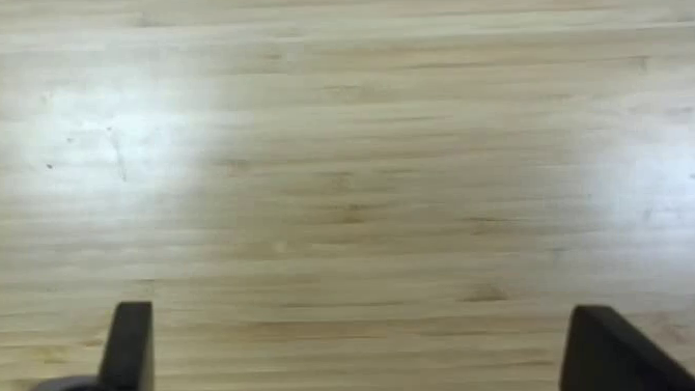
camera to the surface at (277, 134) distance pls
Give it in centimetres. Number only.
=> 35.1
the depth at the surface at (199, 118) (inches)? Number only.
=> 13.6
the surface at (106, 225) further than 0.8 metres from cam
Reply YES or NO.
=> NO
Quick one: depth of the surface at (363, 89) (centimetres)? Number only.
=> 35.6
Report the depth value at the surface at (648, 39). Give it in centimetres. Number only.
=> 37.4
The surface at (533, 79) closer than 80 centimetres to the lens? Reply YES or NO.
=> YES
